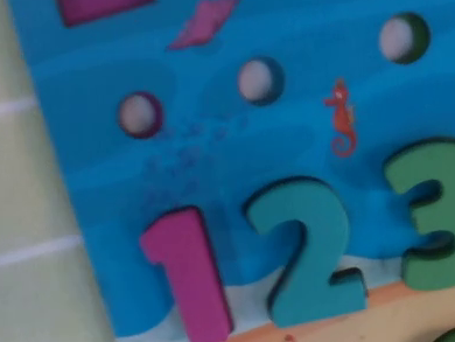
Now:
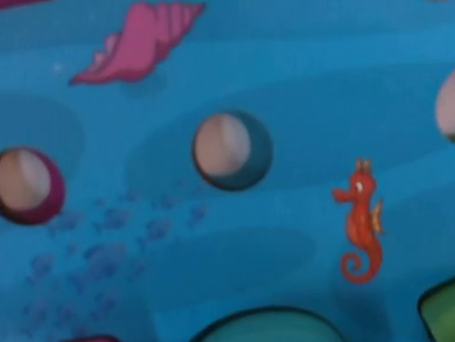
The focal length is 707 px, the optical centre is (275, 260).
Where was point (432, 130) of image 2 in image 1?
[379, 56]
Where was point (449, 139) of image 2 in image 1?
[390, 61]
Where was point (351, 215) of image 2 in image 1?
[336, 113]
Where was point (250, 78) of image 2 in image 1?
[268, 36]
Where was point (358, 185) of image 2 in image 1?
[338, 94]
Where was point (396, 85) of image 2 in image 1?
[354, 32]
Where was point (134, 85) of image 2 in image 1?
[201, 47]
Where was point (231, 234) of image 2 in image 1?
[263, 132]
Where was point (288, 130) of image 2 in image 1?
[293, 65]
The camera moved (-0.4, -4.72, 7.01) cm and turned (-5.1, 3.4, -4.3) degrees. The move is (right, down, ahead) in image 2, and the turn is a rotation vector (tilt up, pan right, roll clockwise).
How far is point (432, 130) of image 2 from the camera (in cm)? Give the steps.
In image 1: (379, 56)
Lens distortion: small
With the camera's turn undone = (379, 56) rotated by (5.1, -3.4, 4.3) degrees = (357, -5)
Parallax in y = -5 - 130 = -135 px
Pixels from centre = -5 - 260 = -265 px
Depth = (focal length * move down - pixels from centre * move ahead) / parallax = (707 * (-4.72) - (-265) * 7.01) / (-135) = (-3337.04 - (-1857.65)) / (-135) = -1479.39 / (-135) = 11.0 cm
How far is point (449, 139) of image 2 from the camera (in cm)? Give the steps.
In image 1: (390, 61)
Lens distortion: small
With the camera's turn undone = (390, 61) rotated by (5.1, -3.4, 4.3) degrees = (367, 1)
Parallax in y = 1 - 139 = -138 px
Pixels from centre = 1 - 260 = -259 px
Depth = (focal length * move down - pixels from centre * move ahead) / parallax = (707 * (-4.72) - (-259) * 7.01) / (-138) = (-3337.04 - (-1815.59)) / (-138) = -1521.45 / (-138) = 11.0 cm
